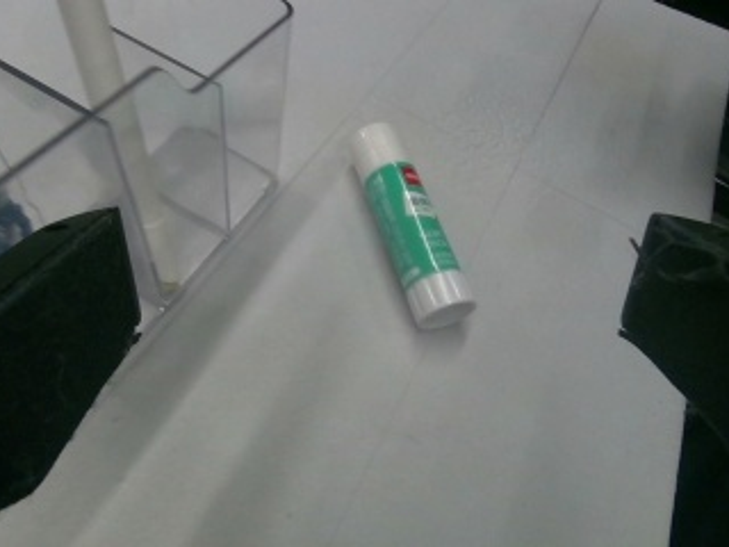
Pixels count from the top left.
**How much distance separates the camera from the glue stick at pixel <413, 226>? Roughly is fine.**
20 cm

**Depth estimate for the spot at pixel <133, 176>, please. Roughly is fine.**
13 cm

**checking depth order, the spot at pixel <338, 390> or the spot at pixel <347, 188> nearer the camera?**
the spot at pixel <338, 390>

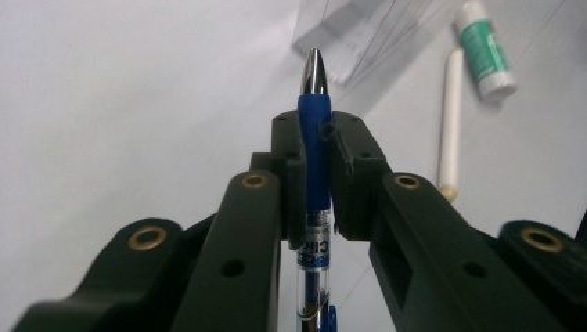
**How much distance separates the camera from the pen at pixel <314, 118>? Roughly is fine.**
11 cm

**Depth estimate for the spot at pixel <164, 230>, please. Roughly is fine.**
7 cm

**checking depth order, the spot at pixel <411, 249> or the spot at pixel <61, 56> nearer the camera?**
the spot at pixel <411, 249>

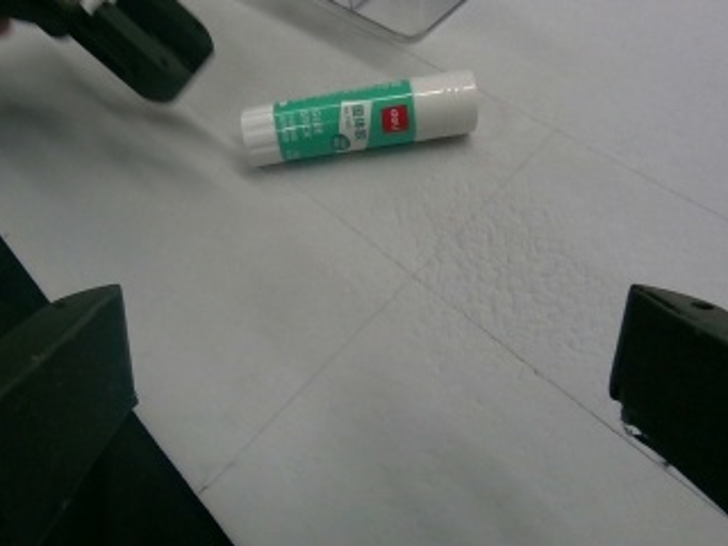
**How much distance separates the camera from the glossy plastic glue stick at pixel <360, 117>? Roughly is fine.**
20 cm

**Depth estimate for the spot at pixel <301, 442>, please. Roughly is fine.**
17 cm

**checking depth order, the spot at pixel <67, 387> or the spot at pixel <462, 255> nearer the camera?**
the spot at pixel <67, 387>

